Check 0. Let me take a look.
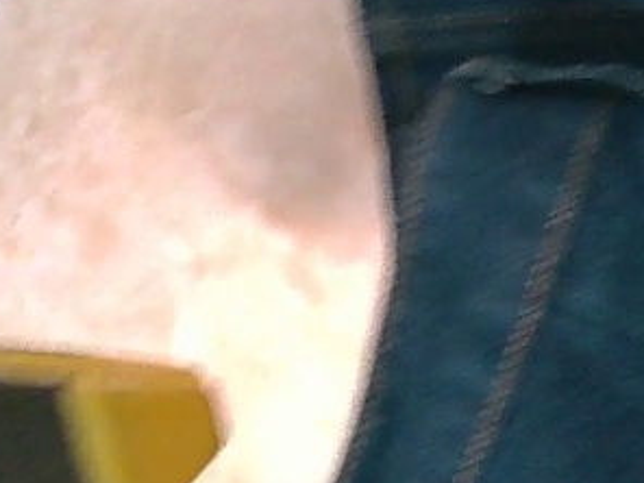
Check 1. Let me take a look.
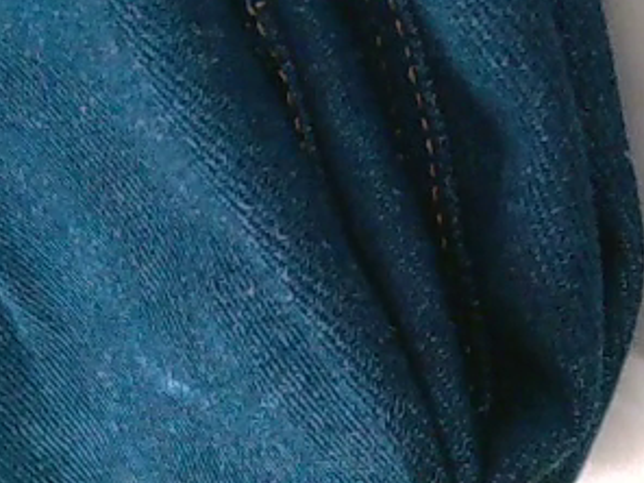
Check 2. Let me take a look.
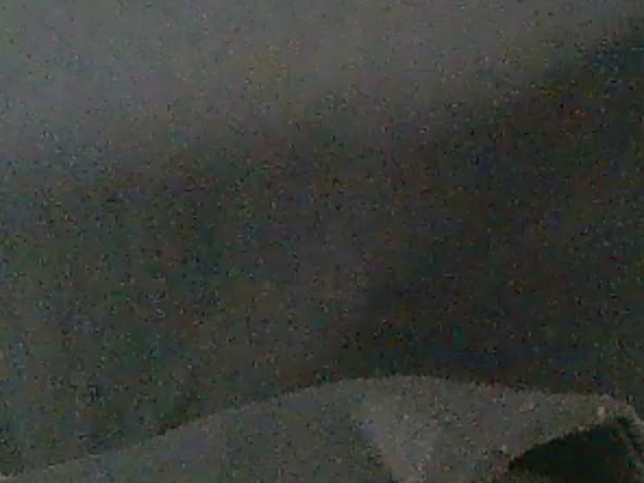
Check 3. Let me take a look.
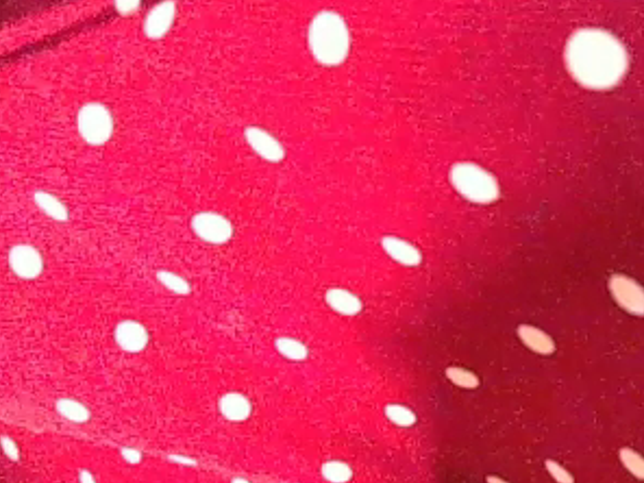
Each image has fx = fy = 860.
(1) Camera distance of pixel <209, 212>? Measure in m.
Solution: about 0.084 meters
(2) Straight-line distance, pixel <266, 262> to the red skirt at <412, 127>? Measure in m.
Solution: about 0.024 meters
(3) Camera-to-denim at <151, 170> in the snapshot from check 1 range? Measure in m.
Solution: about 0.122 meters
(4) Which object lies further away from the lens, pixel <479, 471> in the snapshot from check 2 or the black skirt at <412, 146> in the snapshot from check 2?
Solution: the black skirt at <412, 146> in the snapshot from check 2
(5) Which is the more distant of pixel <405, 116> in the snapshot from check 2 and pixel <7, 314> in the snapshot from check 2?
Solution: pixel <7, 314> in the snapshot from check 2
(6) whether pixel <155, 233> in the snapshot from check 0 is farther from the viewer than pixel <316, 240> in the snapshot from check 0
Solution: yes
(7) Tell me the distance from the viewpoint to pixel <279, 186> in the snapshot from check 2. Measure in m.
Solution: about 0.268 meters
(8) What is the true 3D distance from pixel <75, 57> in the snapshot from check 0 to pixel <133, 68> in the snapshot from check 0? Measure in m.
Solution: about 0.058 meters
